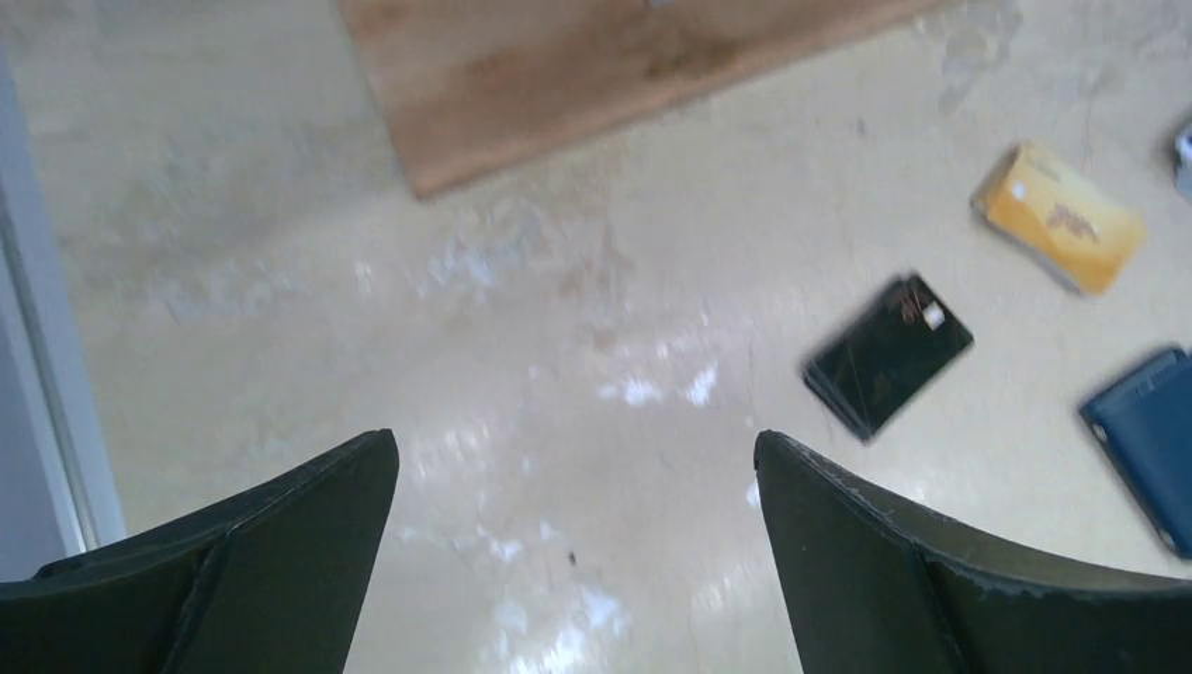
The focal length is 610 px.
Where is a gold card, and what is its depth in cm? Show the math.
Position in the image: (1040, 202)
Opposite edges: (997, 172), (1124, 263)
Size in the image = √((1124 - 997)² + (263 - 172)²) = 156 px
Physical size ≈ 9.4 cm
Distance = focal length × physical size / size in the image = 610 × 9.4 / 156 = 36.8 cm
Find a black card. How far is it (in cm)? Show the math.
Position in the image: (908, 337)
Opposite edges: (829, 408), (942, 303)
Size in the image = √((942 - 829)² + (408 - 303)²) = 154 px
Physical size ≈ 9.3 cm
Distance = focal length × physical size / size in the image = 610 × 9.3 / 154 = 36.8 cm
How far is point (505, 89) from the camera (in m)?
0.350
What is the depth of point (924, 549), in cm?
7.7
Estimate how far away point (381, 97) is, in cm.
34.5
